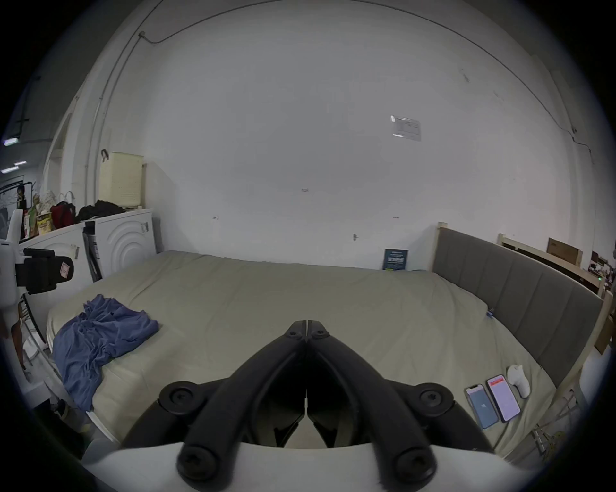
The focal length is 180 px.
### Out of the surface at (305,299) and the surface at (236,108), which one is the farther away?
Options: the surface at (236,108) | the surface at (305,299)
the surface at (236,108)

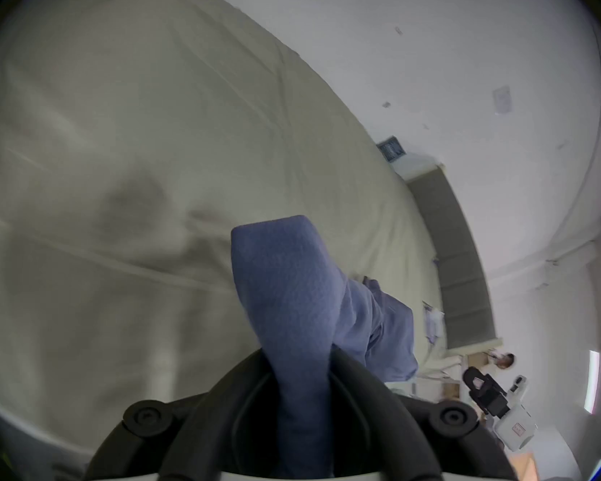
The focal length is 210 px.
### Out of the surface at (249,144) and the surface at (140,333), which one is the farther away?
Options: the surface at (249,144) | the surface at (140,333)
the surface at (249,144)

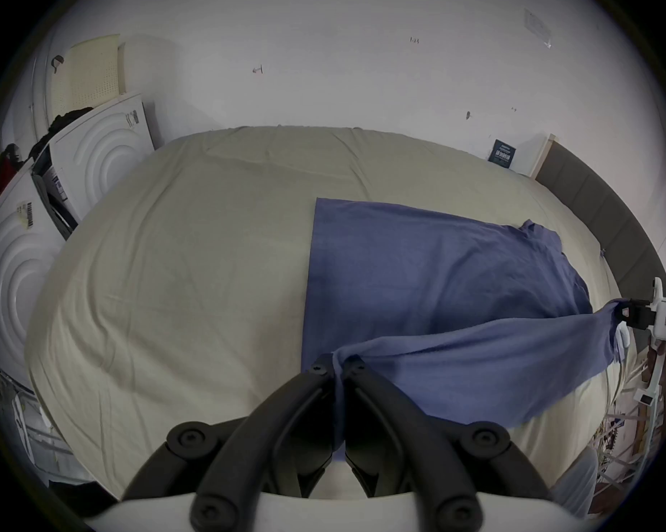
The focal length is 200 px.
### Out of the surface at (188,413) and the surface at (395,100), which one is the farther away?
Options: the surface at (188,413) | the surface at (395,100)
the surface at (395,100)

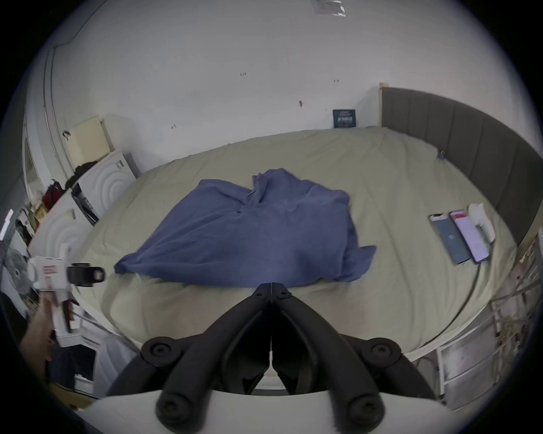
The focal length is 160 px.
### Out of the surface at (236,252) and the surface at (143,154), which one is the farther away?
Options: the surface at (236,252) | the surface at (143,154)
the surface at (143,154)

